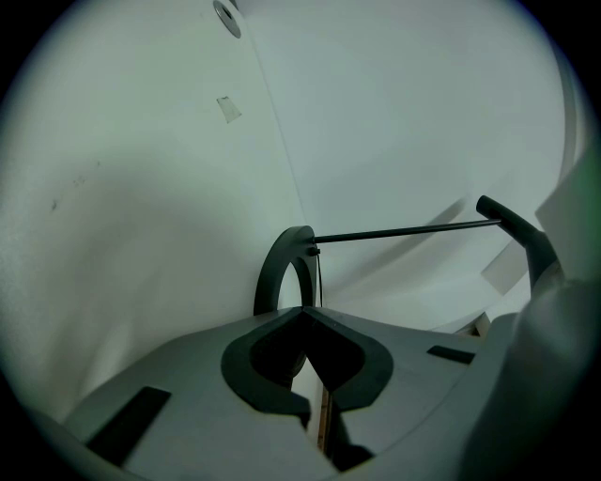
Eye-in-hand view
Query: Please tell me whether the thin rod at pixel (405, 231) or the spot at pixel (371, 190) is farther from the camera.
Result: The spot at pixel (371, 190).
